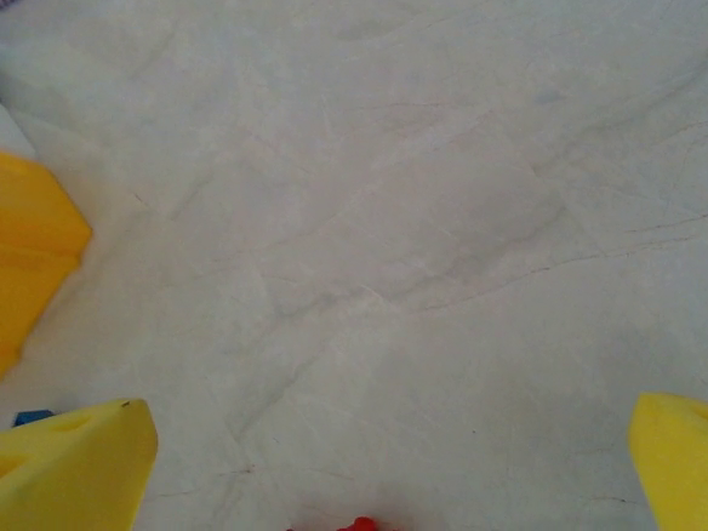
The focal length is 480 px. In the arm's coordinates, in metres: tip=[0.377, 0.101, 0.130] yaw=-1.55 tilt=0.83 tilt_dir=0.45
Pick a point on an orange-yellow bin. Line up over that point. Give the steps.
Orange-yellow bin: at (44, 233)
Where the gripper would land: (510, 397)
Gap right in the image ≈ -0.292 m
Gap up in the image ≈ 0.104 m
Image right, in the arm's axes = (cos(yaw), sin(yaw)) = (cos(-1.55), sin(-1.55)) = (0.021, -1.000)
Image up, in the arm's axes = (-sin(yaw), cos(yaw)) = (1.000, 0.021)
Move = gap right × image right + gap up × image up = -0.292 × (0.021, -1.000) + 0.104 × (1.000, 0.021) = (0.098, 0.294) m
New position = tip + move = (0.377, 0.101) + (0.098, 0.294) = (0.475, 0.395) m
Distance to move = √(0.098² + 0.294²) = 0.310 m
Lined up before the move (within 0.02 m)? 0.310 ≥ 0.02, so no
